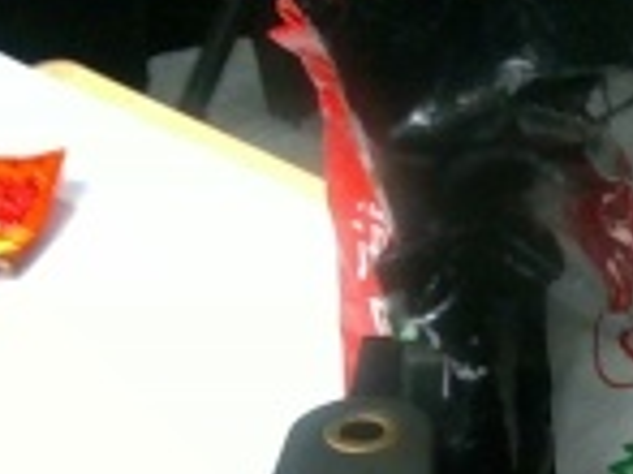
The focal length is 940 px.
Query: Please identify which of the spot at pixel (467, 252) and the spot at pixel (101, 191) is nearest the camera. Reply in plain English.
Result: Weighing the spot at pixel (467, 252) against the spot at pixel (101, 191) for camera distance, the nearer is the spot at pixel (467, 252).
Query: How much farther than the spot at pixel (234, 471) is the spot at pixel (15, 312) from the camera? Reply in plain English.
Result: Along the depth axis, the spot at pixel (15, 312) lies beyond the spot at pixel (234, 471) by 4.2 inches.
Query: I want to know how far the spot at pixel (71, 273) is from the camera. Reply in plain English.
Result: The spot at pixel (71, 273) lies at roughly 20.6 inches from the camera.
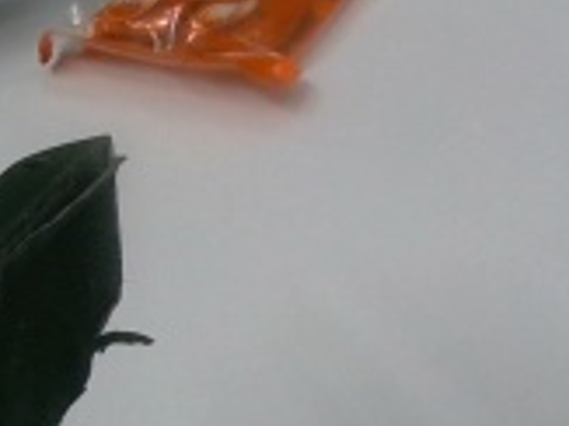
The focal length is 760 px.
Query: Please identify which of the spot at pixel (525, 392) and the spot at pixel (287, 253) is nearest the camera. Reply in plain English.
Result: Weighing the spot at pixel (525, 392) against the spot at pixel (287, 253) for camera distance, the nearer is the spot at pixel (525, 392).
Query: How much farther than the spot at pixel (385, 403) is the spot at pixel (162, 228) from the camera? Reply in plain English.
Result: Along the depth axis, the spot at pixel (162, 228) lies beyond the spot at pixel (385, 403) by 3.2 inches.
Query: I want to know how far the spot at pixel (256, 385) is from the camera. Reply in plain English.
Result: The spot at pixel (256, 385) lies at roughly 10.8 inches from the camera.
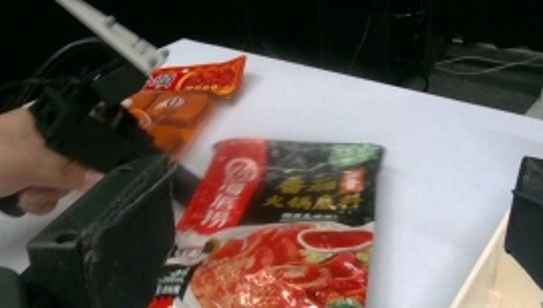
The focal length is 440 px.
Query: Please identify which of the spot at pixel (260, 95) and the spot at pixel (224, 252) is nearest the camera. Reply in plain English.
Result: Weighing the spot at pixel (260, 95) against the spot at pixel (224, 252) for camera distance, the nearer is the spot at pixel (224, 252).
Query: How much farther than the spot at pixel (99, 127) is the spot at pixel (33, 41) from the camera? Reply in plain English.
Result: Along the depth axis, the spot at pixel (33, 41) lies beyond the spot at pixel (99, 127) by 32.9 inches.
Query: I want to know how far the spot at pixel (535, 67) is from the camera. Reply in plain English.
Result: The spot at pixel (535, 67) lies at roughly 74.6 inches from the camera.
